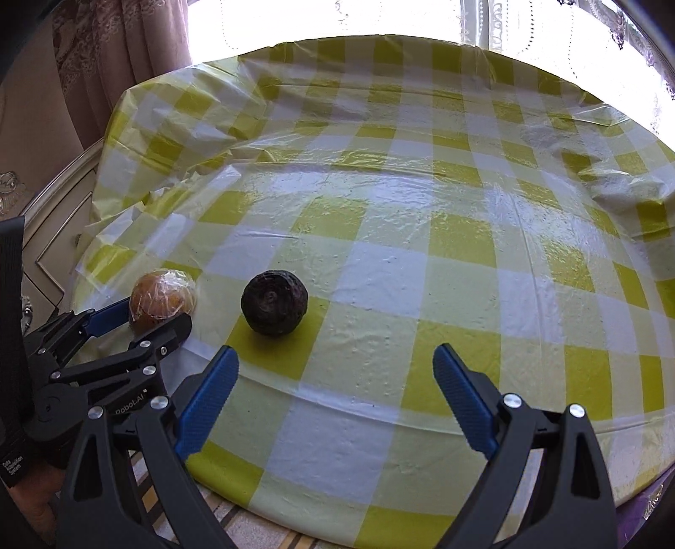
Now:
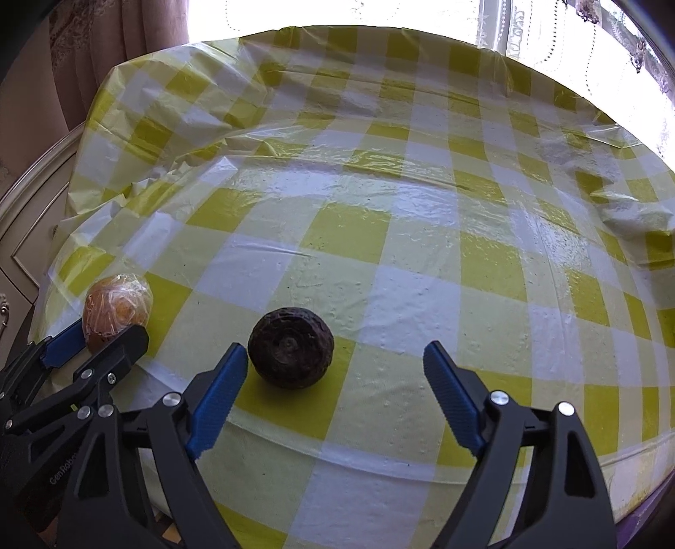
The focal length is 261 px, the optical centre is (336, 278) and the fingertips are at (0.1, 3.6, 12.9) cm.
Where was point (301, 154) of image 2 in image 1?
[296, 158]
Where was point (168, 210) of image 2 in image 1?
[182, 211]
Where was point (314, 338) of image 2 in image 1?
[289, 290]
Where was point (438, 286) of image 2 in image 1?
[406, 256]
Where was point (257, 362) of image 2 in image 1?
[247, 313]
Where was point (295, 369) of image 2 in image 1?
[275, 315]
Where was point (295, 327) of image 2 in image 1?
[276, 283]
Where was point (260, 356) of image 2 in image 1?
[249, 308]
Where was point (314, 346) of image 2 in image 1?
[289, 296]
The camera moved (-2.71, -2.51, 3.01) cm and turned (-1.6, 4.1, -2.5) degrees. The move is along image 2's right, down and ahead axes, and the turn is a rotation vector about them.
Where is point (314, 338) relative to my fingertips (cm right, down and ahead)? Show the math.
In image 1: (289, 290)
Lens distortion: small
With the camera's turn undone = (289, 290) rotated by (1.6, -4.1, 2.5) degrees = (269, 280)
Shift in y = 280 - 338 = -58 px
Pixels from centre = 280 - 278 = 2 px
Depth = (focal length * move down - pixels from centre * move ahead) / shift = (261 * (-2.51) - 2 * 3.01) / (-58) = (-655.11 - 6.02) / (-58) = -661.13 / (-58) = 11.4 cm
Right of the camera = (x - centre x) * depth / focal length = (314 - 336) * 11.4 / 261 = -1.0 cm
Down from the camera = (y - centre y) * depth / focal length = (338 - 278) * 11.4 / 261 = 2.6 cm
Offset = (right, down, depth) - fingertips = (-1.0, 2.6, 11.4) - (0.1, 3.6, 12.9) = (-1.1, -1.0, -1.5) cm
Would the fingertips close on that exact spot? maybe
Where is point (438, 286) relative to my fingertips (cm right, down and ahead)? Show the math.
In image 1: (406, 256)
Lens distortion: too large to triangulate
Depth by eye ≈ 15.9 cm
Right of the camera ≈ 6.6 cm
Down from the camera ≈ 0.6 cm
Offset = (right, down, depth) - fingertips = (6.6, 0.6, 15.9) - (0.1, 3.6, 12.9) = (6.5, -3.0, 3.0) cm
Would the fingertips close on that exact spot? no
